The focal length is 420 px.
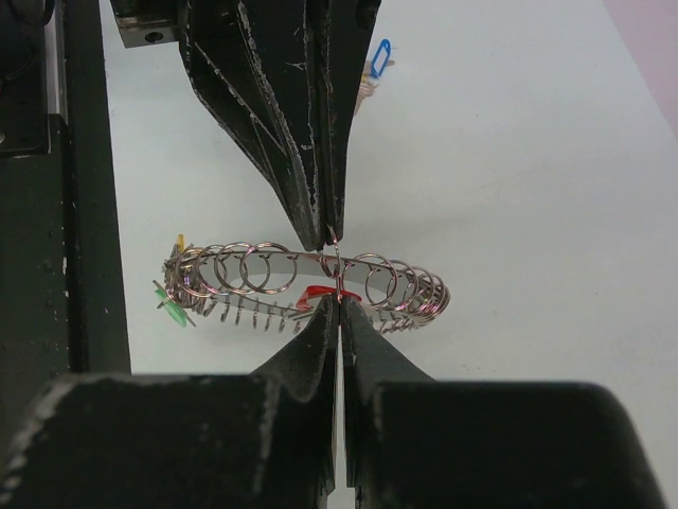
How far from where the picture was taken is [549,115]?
529 mm

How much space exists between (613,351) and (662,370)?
0.06m

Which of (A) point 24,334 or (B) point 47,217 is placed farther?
(B) point 47,217

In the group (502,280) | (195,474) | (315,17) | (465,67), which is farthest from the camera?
(465,67)

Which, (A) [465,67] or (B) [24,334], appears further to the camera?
(A) [465,67]

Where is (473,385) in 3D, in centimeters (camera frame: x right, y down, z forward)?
(1.1, 1.1, 3.4)

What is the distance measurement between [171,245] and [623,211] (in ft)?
1.68

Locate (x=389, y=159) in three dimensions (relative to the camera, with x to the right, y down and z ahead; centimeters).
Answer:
(5.0, -10.6, 45.3)

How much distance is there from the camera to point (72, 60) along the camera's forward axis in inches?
16.24

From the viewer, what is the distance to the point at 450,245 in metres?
0.43

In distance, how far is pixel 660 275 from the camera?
1.560 ft

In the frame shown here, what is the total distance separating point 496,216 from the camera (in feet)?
1.50

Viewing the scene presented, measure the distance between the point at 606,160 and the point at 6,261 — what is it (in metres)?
0.65

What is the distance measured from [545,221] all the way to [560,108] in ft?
0.57

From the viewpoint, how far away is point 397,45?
1.678 feet

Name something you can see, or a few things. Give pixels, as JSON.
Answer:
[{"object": "yellow key", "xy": [181, 243]}, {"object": "red key", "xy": [315, 292]}]

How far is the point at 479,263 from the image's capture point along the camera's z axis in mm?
434

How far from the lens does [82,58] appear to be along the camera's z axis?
0.41m
